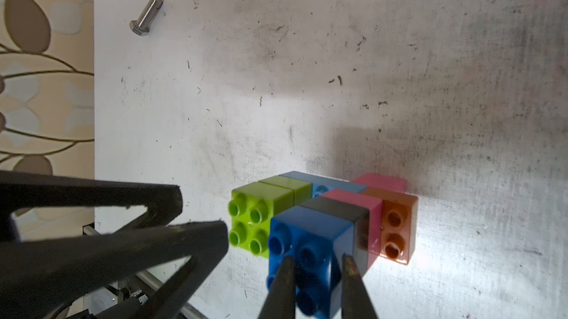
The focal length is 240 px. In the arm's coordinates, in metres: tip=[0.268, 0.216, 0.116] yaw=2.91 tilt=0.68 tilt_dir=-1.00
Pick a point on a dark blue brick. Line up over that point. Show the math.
Dark blue brick: pixel (319, 225)
Going straight down, the gripper lands at: (321, 272)
Gap right in the picture ≈ -0.004 m
Gap up in the picture ≈ 0.016 m
Picture right, in the arm's axes = (cos(yaw), sin(yaw)) = (cos(2.91), sin(2.91)) = (-0.973, 0.230)
Picture up, in the arm's axes = (-sin(yaw), cos(yaw)) = (-0.230, -0.973)
Move = gap right × picture right + gap up × picture up = -0.004 × (-0.973, 0.230) + 0.016 × (-0.230, -0.973) = (0.000, -0.016) m
New position = tip + move = (0.268, 0.216) + (0.000, -0.016) = (0.268, 0.200) m
Length of the move = √(0.000² + (-0.016)²) = 0.016 m
Already lined up (within 0.02 m)? 0.016 < 0.02, so yes
